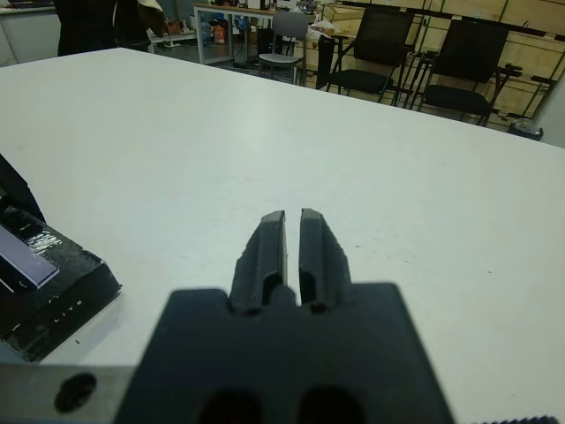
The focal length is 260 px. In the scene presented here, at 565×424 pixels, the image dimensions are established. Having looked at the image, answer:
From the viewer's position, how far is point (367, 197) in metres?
0.25

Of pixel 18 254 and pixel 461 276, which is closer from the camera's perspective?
pixel 18 254

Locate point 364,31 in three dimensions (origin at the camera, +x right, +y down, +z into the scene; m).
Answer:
(0.602, -1.619, 2.157)

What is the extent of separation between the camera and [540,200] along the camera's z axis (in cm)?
27.2

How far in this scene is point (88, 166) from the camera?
26.1cm

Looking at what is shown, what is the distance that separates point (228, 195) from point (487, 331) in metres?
0.22

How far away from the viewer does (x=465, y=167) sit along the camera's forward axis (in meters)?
0.31

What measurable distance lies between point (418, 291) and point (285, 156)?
199 millimetres

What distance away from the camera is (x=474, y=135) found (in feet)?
1.26

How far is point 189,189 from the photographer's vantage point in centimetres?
24.4

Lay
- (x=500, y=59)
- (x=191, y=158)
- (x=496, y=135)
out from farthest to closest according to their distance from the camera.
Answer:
(x=500, y=59) → (x=496, y=135) → (x=191, y=158)

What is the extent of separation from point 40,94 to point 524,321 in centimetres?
66.4

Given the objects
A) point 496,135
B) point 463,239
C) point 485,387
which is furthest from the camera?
point 496,135

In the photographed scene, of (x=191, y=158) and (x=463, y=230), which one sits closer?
(x=463, y=230)

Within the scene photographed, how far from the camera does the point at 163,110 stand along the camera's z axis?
0.38 m

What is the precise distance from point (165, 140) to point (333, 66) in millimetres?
2493

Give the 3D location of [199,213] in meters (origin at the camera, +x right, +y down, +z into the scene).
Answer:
(-0.078, -0.011, 0.220)

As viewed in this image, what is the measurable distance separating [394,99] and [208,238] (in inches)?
99.70

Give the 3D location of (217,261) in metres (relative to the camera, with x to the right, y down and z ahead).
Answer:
(-0.052, 0.024, 0.184)

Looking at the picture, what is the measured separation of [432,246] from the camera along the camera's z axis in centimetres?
21.0

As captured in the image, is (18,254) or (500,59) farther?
(500,59)

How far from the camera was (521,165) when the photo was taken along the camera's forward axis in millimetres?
326

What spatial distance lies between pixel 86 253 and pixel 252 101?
36.5 cm
